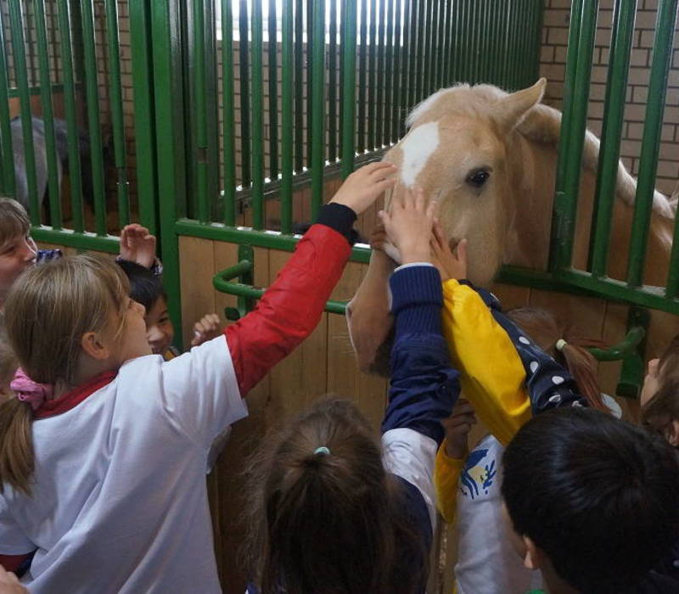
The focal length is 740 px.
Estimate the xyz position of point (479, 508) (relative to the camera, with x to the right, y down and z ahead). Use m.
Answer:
(0.22, 0.34, 1.18)

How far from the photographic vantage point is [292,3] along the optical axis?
1527 mm

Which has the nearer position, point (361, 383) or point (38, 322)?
point (38, 322)

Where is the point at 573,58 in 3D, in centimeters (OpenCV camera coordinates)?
(40, -41, 128)

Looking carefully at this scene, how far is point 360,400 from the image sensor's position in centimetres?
172

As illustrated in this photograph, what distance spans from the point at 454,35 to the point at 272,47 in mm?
1102

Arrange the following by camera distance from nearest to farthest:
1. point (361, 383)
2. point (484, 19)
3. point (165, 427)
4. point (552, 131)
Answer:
point (165, 427), point (552, 131), point (361, 383), point (484, 19)

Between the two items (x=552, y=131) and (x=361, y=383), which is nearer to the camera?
(x=552, y=131)

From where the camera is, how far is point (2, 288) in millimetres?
1603

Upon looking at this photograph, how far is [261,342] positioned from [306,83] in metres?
1.62

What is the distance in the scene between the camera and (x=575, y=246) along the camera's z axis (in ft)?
5.39

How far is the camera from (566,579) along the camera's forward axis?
81cm

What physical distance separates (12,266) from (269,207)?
937mm

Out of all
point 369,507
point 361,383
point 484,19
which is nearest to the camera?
point 369,507

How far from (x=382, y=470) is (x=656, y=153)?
78 cm

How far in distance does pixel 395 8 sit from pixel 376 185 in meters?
1.48

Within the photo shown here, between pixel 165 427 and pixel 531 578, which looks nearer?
pixel 165 427

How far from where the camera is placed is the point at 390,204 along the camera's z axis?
1204 millimetres

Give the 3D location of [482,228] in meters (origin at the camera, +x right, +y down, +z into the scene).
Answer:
(0.24, -0.12, 1.26)

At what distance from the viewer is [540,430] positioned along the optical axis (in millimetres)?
832

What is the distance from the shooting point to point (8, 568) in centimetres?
111

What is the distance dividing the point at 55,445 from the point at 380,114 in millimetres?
1940

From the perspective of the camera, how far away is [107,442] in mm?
1003
